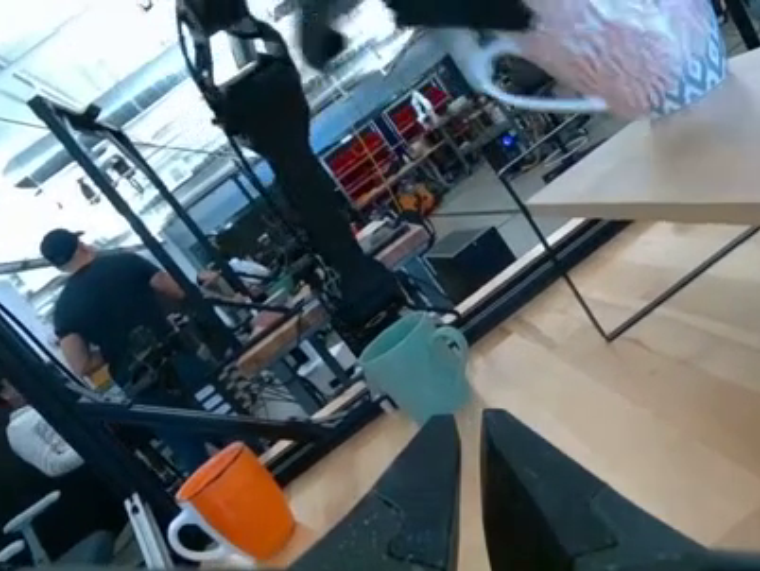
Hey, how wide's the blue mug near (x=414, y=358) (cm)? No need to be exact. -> About 12 cm, judging by the image.
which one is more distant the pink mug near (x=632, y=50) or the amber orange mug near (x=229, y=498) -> It would be the amber orange mug.
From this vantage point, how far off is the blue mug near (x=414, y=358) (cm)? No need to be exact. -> It's roughly 61 cm from the lens.
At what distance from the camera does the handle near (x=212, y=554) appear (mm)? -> Its depth is about 632 mm.
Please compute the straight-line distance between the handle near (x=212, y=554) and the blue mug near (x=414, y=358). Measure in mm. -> I get 293 mm.
